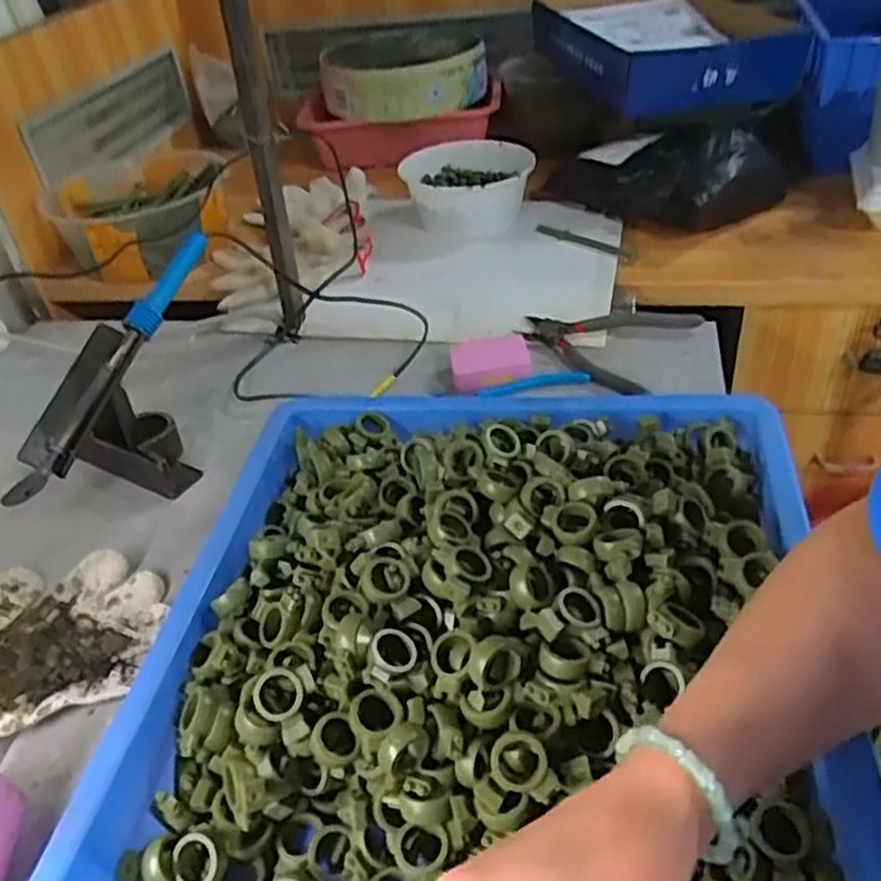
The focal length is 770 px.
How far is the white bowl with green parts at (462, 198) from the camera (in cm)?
102.1
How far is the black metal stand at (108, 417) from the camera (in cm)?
65.8
